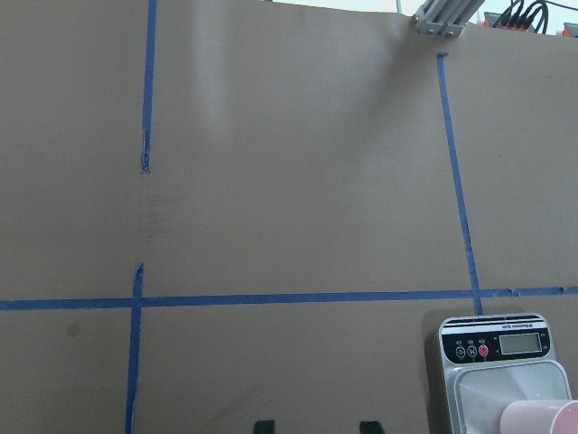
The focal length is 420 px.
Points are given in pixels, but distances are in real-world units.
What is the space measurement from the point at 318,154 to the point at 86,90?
0.28m

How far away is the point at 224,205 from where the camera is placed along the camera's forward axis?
1.600 ft

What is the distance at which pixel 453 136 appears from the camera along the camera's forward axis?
0.58 metres

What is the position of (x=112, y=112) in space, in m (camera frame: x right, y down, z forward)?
(-0.206, -0.125, 0.490)

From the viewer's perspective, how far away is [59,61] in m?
0.49

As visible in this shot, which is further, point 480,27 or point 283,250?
point 480,27

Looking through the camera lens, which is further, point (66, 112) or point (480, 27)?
point (480, 27)

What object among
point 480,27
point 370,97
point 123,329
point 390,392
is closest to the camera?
point 123,329

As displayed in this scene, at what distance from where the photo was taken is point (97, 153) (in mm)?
474

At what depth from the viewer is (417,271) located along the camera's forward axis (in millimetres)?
513

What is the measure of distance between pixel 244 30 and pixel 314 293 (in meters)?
0.35

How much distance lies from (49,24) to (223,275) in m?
0.37

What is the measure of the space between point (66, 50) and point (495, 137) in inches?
22.36

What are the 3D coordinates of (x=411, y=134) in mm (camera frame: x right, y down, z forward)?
(163, -114, 563)

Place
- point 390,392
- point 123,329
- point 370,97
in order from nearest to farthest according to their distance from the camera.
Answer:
point 123,329, point 390,392, point 370,97

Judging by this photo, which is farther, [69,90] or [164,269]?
[69,90]

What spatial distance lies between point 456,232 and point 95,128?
1.497 feet

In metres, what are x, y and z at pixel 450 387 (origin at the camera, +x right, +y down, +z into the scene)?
(0.176, 0.184, 0.461)

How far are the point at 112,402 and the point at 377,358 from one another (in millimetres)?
282

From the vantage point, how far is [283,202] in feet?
1.65

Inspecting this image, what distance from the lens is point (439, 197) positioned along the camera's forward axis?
54.7 cm

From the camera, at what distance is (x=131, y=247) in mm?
455

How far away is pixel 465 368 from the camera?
1.546 ft
